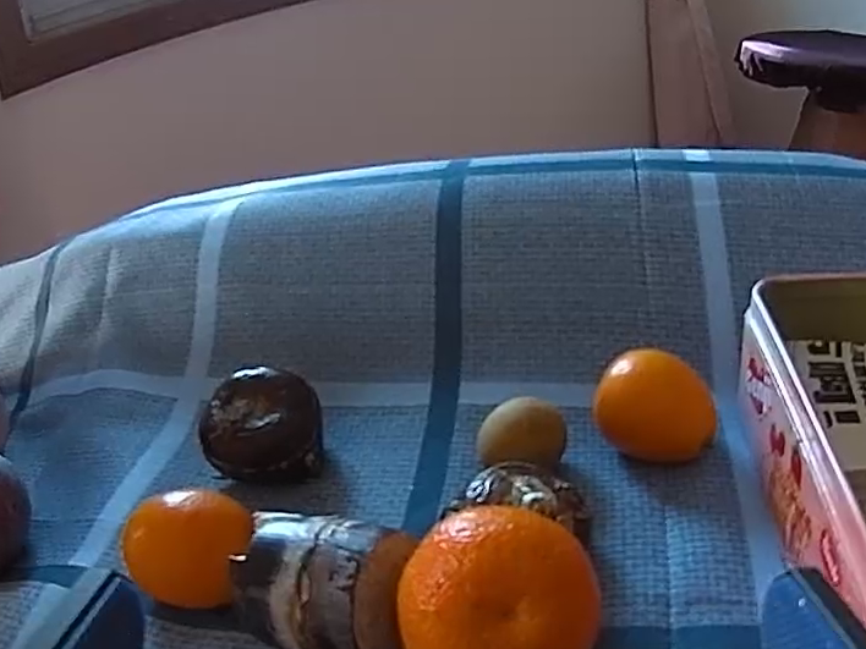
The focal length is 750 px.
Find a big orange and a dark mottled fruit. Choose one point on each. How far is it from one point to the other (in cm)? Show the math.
Big orange: pixel (494, 593), depth ≈ 15.6 cm
Dark mottled fruit: pixel (263, 416), depth ≈ 24.7 cm
Gap in the image plane ≈ 7.9 cm
Depth gap = 24.7 - 15.6 = 9.1 cm
Total distance = √(gap in the image plane² + depth gap²) = √(7.9² + 9.1²) = 12.1 cm
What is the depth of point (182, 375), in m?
0.30
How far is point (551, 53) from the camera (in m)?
1.80
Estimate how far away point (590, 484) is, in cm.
23.3
